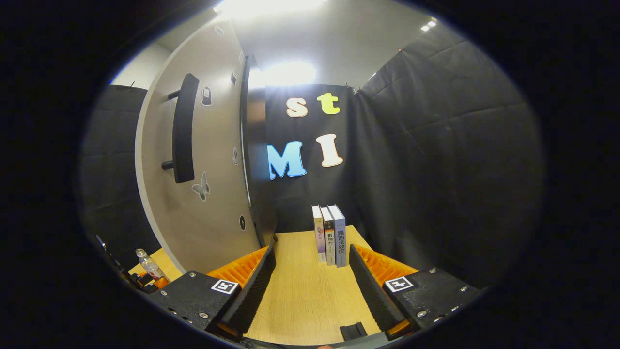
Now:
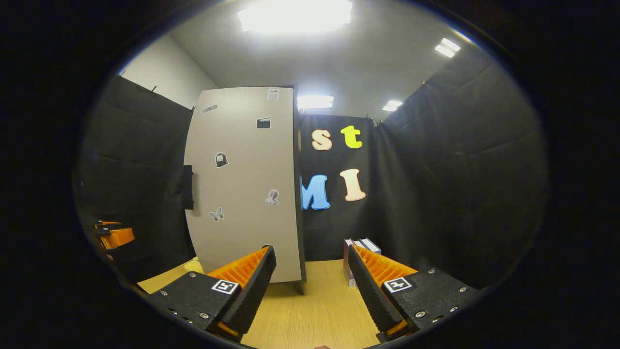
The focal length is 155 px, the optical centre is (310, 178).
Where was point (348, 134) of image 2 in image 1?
[325, 100]
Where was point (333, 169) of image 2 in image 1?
[309, 135]
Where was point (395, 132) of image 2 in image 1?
[373, 97]
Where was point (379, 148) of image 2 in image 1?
[358, 113]
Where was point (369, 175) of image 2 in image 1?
[347, 141]
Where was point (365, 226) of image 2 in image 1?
[343, 193]
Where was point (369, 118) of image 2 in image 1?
[349, 86]
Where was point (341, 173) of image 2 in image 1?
[317, 139]
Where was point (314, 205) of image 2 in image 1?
[289, 173]
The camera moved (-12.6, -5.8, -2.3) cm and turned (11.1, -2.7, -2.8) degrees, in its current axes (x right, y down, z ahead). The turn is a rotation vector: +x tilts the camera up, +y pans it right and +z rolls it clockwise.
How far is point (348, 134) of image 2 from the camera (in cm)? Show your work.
In image 1: (325, 100)
Lens distortion: too large to triangulate
Depth by eye ≈ 133.5 cm
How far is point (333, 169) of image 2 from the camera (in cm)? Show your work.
In image 1: (309, 135)
Lens distortion: too large to triangulate
Depth by eye ≈ 118.8 cm
